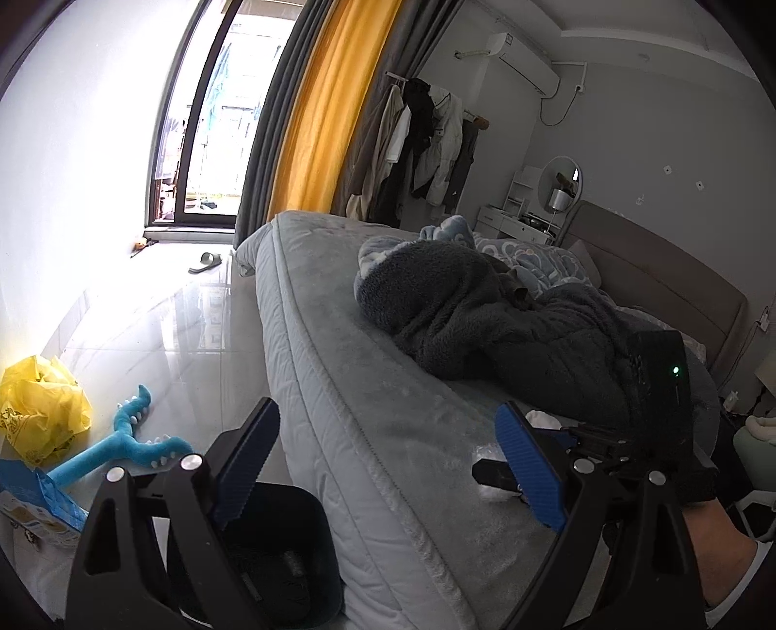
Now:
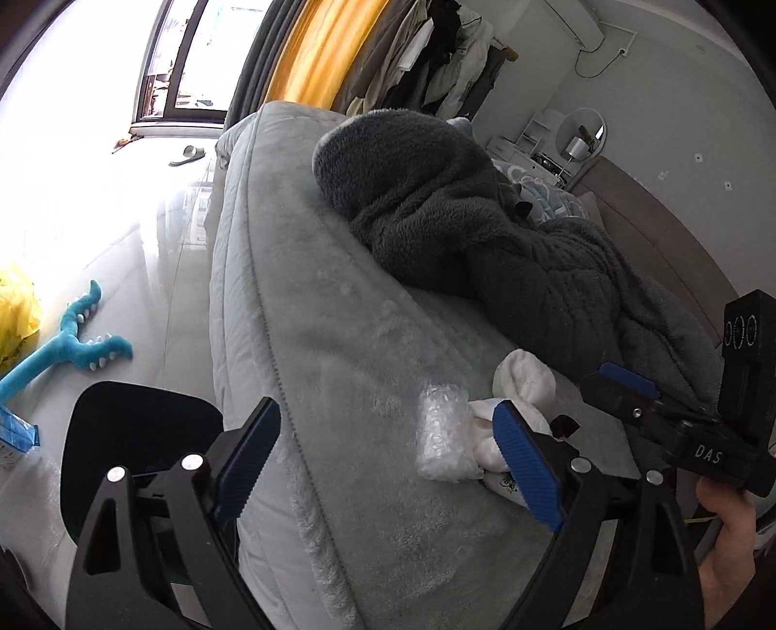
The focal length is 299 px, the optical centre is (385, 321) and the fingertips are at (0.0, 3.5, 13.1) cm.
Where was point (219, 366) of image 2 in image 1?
[316, 458]
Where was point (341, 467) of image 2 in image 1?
[433, 505]
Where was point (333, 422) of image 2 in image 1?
[422, 480]
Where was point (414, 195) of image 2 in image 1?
[441, 312]
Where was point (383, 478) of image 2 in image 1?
[460, 506]
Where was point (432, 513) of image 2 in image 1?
[494, 522]
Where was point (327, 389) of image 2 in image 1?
[413, 461]
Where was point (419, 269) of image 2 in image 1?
[453, 368]
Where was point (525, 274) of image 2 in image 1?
[529, 354]
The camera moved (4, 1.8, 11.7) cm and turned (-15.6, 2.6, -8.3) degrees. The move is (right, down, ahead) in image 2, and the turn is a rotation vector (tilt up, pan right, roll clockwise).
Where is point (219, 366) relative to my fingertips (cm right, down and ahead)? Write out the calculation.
Same point in image 1: (316, 458)
Lens distortion: too large to triangulate
Estimated depth ≈ 25.9 cm
Right of the camera ≈ -16.3 cm
Down from the camera ≈ 4.4 cm
Offset = (right, down, depth) − fingertips = (-16.3, 4.4, 25.9) − (0.0, 3.5, 13.1) = (-16.3, 0.9, 12.8) cm
Between the fingers? no
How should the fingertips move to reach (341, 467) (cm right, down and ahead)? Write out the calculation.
Same point in image 1: (433, 505)
Lens distortion: too large to triangulate
Estimated depth ≈ 16.5 cm
Right of the camera ≈ -2.7 cm
Down from the camera ≈ 8.9 cm
Offset = (right, down, depth) − fingertips = (-2.7, 8.9, 16.5) − (0.0, 3.5, 13.1) = (-2.7, 5.4, 3.4) cm
Between the fingers? no
